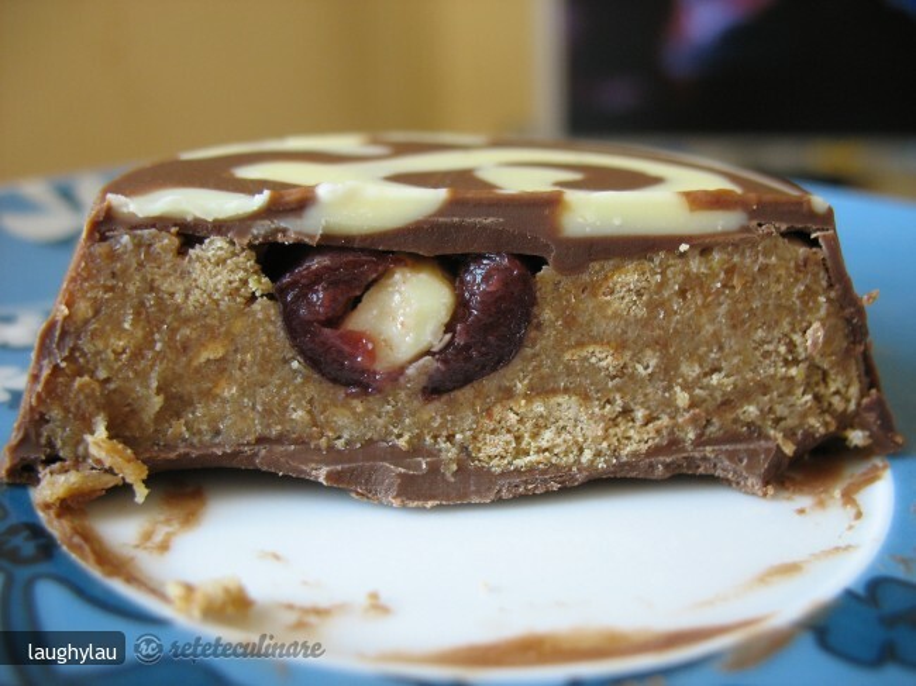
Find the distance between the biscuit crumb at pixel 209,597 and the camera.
It's 10.7cm away.
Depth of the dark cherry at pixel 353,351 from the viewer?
12.0cm.
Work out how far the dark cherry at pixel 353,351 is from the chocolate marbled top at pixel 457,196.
approx 1.5cm
